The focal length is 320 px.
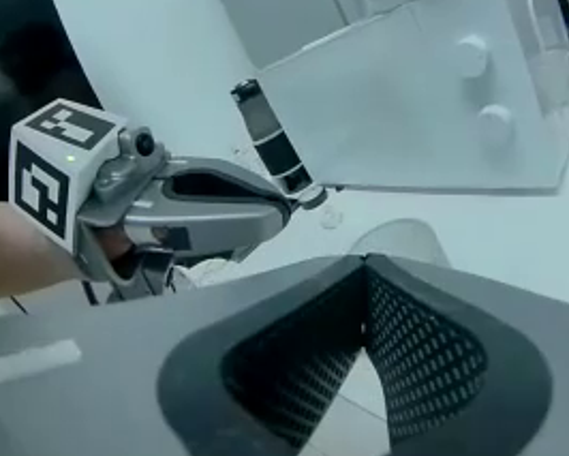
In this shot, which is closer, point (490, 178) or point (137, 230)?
point (137, 230)

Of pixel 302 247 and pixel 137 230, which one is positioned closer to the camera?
pixel 137 230

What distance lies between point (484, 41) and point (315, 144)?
0.361m

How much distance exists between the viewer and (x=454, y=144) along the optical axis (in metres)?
0.332

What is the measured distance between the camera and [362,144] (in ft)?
1.505

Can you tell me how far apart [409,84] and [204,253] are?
27.2 centimetres

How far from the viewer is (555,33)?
0.263 metres

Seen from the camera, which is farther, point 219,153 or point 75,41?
point 219,153

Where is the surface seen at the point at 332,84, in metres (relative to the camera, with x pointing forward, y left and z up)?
(0.415, -0.062, 0.196)

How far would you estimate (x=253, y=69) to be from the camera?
1197 millimetres

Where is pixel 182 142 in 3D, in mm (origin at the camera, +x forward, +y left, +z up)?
(1134, 365, 281)

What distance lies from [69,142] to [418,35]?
31.7 centimetres

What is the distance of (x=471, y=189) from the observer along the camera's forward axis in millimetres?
376

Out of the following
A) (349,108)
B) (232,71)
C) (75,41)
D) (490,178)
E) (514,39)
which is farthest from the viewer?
(232,71)

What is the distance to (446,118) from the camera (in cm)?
31.4

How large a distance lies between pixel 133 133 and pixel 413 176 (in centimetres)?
34.8

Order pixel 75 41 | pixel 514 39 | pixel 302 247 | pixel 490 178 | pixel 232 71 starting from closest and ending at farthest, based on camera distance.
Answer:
pixel 514 39 → pixel 490 178 → pixel 302 247 → pixel 75 41 → pixel 232 71

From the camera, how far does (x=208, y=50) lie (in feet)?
3.589

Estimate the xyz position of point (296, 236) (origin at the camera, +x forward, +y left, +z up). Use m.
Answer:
(0.559, -0.019, -0.014)

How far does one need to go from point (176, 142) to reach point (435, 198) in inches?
37.50

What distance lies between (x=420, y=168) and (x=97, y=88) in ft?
3.352

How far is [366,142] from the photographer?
1.468 feet

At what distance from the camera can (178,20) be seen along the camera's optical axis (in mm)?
1009
